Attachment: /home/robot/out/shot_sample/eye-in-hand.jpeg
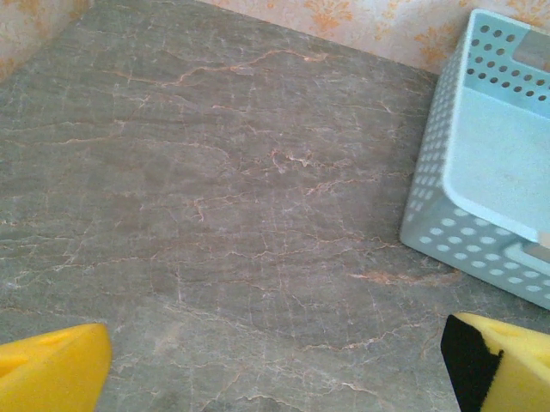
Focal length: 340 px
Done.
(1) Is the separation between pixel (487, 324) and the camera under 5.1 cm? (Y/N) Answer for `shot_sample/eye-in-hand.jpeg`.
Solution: N
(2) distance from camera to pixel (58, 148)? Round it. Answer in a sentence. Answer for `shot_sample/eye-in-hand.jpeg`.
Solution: It's 29 cm away.
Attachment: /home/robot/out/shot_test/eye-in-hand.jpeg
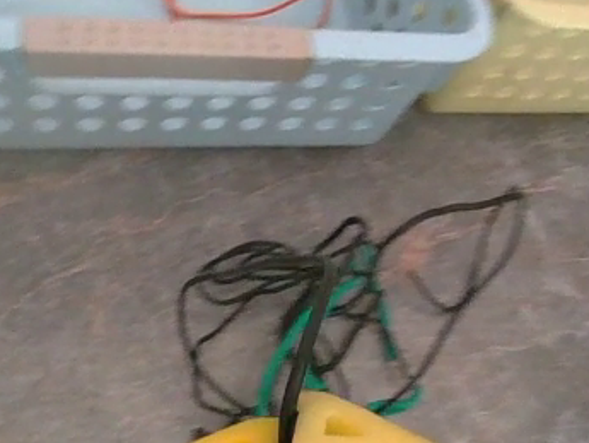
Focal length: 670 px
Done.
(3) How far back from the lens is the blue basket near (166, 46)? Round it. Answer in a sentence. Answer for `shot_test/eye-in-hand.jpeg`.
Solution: The depth is 18 cm.
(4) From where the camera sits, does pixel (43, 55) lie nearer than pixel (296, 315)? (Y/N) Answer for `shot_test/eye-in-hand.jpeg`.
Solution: Y
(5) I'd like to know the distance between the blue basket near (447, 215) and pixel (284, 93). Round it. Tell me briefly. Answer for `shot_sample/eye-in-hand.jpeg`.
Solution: Looks like 22 cm.
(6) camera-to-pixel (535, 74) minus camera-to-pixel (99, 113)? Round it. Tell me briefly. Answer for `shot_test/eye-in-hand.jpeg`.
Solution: Approximately 5 cm.
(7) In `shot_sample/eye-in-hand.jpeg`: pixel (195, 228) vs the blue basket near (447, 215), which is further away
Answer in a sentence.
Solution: Pixel (195, 228) sits farther back.
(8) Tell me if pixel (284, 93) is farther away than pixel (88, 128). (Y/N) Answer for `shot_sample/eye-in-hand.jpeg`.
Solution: Y
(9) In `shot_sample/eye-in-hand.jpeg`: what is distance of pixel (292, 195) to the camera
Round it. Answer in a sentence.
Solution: Its depth is about 30 cm.
